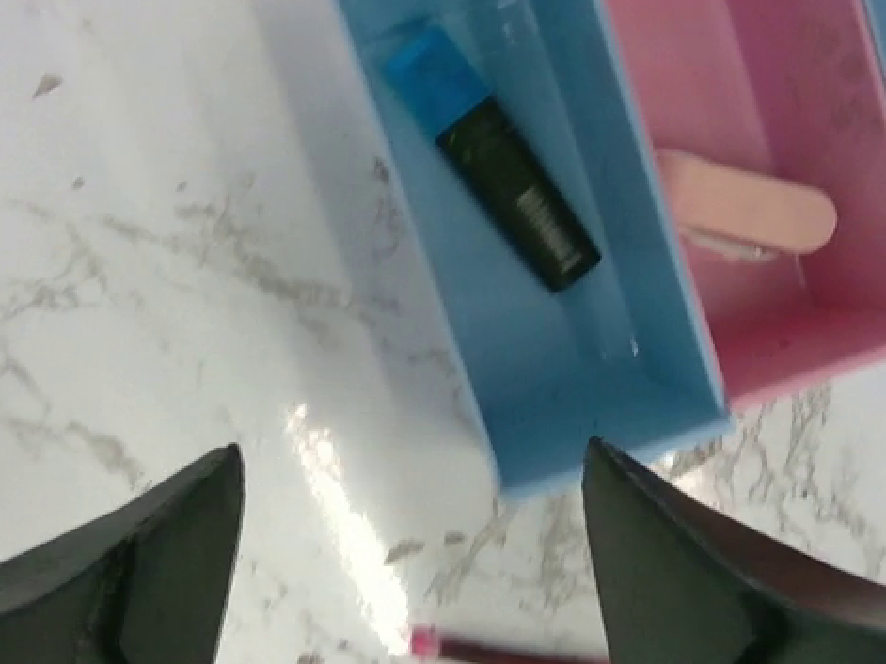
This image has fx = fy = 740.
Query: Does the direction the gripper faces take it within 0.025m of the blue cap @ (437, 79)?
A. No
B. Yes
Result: B.
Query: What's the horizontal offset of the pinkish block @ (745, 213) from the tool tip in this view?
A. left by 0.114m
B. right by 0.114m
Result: B.
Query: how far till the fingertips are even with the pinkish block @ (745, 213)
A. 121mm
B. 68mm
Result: A.
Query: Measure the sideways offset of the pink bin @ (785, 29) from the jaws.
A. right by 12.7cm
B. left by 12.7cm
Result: A.
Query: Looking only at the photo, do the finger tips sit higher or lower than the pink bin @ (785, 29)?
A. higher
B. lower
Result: B.
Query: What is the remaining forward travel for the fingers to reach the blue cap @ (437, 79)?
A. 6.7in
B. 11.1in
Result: A.
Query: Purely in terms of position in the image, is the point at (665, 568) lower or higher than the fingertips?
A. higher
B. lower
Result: B.
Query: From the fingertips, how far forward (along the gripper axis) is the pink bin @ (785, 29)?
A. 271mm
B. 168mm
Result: B.
